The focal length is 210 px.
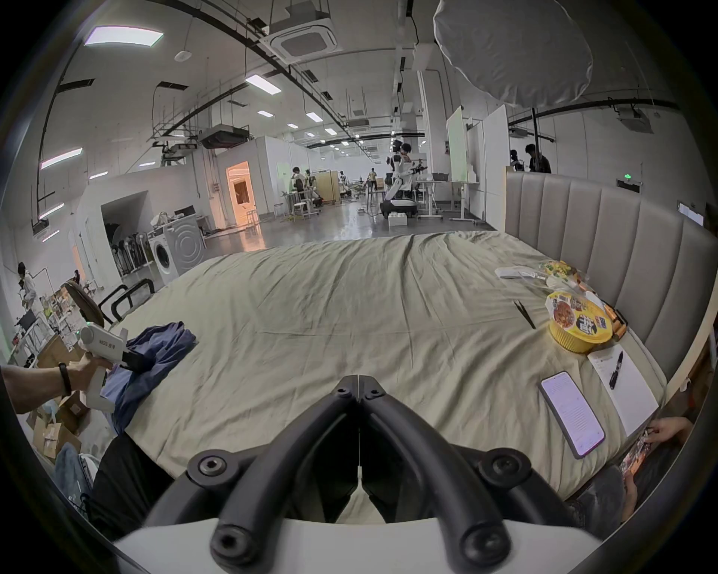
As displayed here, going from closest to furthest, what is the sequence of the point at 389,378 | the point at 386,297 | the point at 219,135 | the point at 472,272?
the point at 389,378 < the point at 386,297 < the point at 472,272 < the point at 219,135

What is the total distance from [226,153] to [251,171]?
1381mm

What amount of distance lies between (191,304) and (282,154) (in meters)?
7.637

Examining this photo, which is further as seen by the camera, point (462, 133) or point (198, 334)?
point (462, 133)

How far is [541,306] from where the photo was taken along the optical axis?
1.381 feet

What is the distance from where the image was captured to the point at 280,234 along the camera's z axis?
4.245 metres

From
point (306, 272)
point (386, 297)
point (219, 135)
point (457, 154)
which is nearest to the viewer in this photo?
point (386, 297)

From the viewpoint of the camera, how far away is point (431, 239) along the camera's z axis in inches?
38.37

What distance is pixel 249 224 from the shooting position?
20.405 ft

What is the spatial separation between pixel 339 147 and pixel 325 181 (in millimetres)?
1324

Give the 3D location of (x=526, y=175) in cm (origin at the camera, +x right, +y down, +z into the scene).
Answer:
(78.1, -52.3, 69.4)

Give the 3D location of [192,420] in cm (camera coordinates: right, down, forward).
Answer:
(-30.0, 24.0, 25.2)

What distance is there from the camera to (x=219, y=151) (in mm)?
5608

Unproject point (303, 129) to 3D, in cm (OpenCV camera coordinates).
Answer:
(-195.3, -555.9, 600.3)

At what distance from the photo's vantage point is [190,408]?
275mm

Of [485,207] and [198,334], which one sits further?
[485,207]

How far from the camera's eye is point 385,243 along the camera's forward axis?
38.85 inches

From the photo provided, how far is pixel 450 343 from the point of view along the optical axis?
1.263ft

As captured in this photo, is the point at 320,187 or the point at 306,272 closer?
the point at 306,272

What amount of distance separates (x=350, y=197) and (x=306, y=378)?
23.072 ft

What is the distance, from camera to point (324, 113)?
567.9cm

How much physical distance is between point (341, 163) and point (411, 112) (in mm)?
2984

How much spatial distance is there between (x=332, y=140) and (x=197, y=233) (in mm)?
5881
